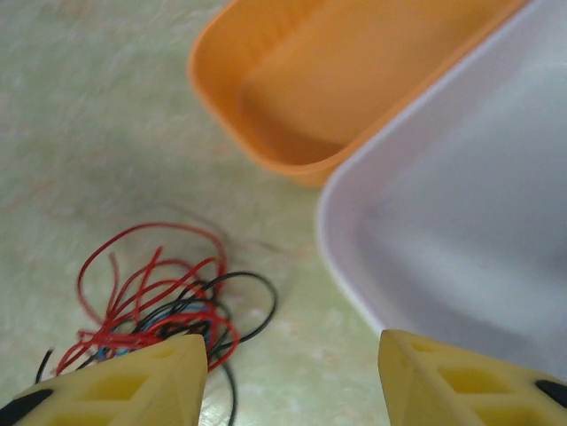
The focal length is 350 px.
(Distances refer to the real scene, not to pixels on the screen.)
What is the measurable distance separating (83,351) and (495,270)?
318 millimetres

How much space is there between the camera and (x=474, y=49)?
204 millimetres

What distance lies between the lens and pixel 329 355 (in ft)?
0.803

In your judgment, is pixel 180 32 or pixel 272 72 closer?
pixel 272 72

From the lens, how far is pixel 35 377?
304 mm

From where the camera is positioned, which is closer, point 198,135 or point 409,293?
point 409,293

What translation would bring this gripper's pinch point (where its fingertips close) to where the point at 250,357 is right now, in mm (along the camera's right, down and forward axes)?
(-29, 72, 166)

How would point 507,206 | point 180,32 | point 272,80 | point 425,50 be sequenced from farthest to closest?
point 180,32 → point 272,80 → point 425,50 → point 507,206

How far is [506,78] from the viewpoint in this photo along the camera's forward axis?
24.4 centimetres

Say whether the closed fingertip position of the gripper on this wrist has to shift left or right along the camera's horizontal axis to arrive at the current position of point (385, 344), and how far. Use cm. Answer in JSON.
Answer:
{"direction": "right", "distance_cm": 2.3}

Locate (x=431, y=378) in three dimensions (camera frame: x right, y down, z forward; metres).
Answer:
(0.028, 0.031, 0.065)

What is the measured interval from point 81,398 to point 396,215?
22.6 cm

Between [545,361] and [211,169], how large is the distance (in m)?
0.278

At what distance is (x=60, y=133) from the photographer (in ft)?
1.238

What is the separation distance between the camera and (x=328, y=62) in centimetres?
30.2

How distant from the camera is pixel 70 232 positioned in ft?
1.109

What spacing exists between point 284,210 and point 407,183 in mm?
97

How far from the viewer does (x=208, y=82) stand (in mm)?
273

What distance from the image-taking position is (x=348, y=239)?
0.804ft

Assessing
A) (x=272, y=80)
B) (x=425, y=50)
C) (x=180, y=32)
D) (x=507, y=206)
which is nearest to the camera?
(x=507, y=206)

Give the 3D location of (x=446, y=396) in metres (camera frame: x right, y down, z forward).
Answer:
(0.028, 0.032, 0.060)

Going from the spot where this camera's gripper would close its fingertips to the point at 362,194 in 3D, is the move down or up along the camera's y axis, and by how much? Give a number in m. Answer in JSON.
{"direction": "up", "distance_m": 0.050}

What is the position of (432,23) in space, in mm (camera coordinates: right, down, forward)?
(122, -158, 284)

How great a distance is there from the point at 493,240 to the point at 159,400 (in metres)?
0.235

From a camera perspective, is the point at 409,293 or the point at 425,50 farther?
the point at 425,50

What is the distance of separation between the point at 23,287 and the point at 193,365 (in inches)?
13.69

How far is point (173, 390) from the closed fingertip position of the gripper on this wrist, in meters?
0.034
